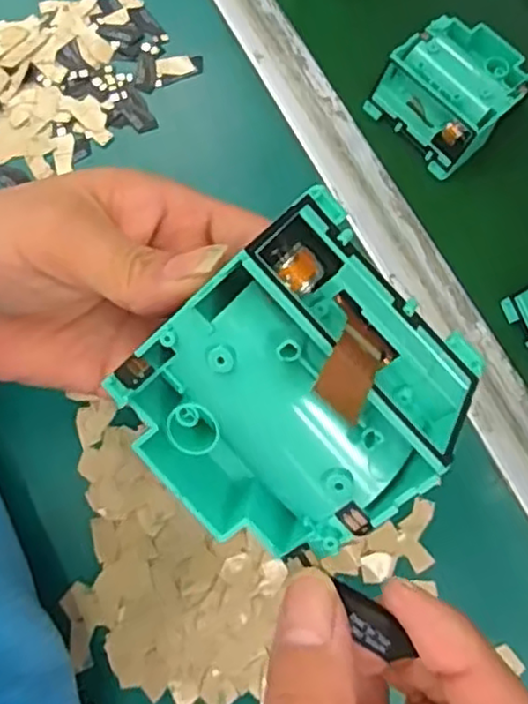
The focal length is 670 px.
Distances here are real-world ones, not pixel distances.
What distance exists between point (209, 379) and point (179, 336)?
14 millimetres

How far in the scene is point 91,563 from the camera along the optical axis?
14.20 inches

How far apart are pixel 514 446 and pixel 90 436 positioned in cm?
22.3

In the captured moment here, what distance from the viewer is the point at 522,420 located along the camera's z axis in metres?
0.37

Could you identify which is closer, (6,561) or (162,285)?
(162,285)

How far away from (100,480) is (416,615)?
23.1cm

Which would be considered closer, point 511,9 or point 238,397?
point 238,397

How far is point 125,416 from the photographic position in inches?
14.68

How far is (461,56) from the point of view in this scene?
383mm

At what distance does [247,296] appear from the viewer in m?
0.17

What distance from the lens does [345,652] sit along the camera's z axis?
0.556ft

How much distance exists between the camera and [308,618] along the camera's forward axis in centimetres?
17.4

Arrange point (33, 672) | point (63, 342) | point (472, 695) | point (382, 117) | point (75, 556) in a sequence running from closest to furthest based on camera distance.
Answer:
point (472, 695), point (63, 342), point (33, 672), point (75, 556), point (382, 117)

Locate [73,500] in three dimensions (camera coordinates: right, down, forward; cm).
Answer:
(-9.8, 7.3, 36.6)

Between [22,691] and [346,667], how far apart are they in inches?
6.11

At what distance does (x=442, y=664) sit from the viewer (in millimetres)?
169

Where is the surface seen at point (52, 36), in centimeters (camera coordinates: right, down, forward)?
(-14.1, -21.0, 41.8)

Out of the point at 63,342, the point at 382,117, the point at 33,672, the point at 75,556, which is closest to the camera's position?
the point at 63,342

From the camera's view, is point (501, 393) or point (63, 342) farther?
point (501, 393)

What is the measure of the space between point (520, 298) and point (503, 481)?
0.321 feet

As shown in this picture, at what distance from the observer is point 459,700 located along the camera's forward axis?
0.17 meters

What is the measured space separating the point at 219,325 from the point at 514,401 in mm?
247

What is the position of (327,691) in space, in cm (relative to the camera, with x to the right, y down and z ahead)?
(1.4, 7.3, 16.5)
